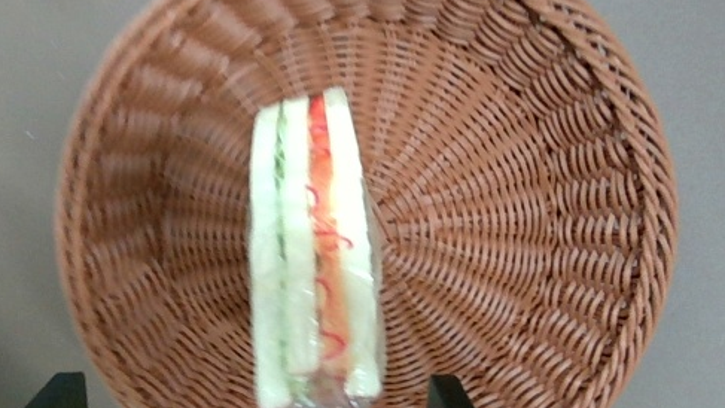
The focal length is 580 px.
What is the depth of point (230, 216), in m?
0.318
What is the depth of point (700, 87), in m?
0.307
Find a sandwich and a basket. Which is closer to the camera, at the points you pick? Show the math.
Sandwich: pixel (316, 265), depth: about 22.6 cm
Basket: pixel (494, 207), depth: about 30.8 cm
Depths: 22.6 < 30.8
Closer: sandwich
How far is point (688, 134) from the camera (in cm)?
31.2
